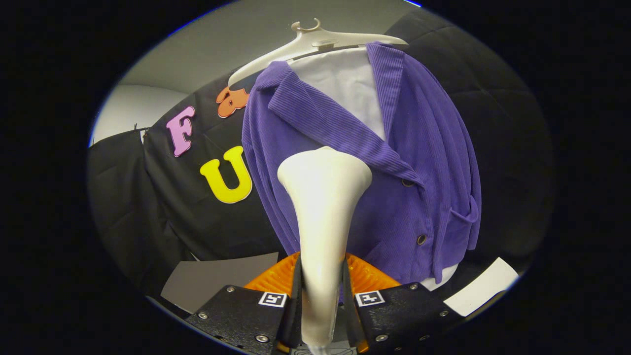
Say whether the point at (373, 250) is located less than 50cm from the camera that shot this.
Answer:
Yes.
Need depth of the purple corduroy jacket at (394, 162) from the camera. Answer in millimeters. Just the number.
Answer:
176
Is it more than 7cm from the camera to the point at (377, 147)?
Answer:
Yes.
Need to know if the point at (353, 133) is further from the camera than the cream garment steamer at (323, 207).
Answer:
Yes.
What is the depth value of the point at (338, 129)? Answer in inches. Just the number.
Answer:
7.1
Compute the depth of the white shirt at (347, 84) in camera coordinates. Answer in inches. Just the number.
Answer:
7.2
